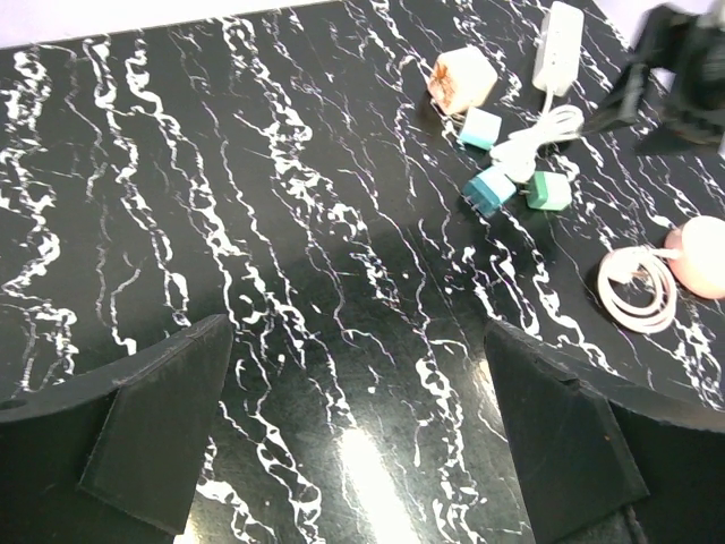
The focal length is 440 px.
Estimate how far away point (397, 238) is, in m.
0.488
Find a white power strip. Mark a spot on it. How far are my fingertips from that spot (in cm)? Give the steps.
Where the fingertips would meet: at (358, 333), depth ≈ 14.9 cm
White power strip: at (562, 28), depth ≈ 63.7 cm
Ahead = object depth − fingertip depth = 63.7 − 14.9 = 48.8 cm
Right of the fingertips ≈ 29.1 cm
Down from the fingertips ≈ -38.0 cm
Distance = √(ahead² + right² + down²) = √(48.8² + 29.1² + (-38.0)²) = 68.4 cm
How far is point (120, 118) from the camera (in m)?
0.481
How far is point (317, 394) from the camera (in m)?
0.408
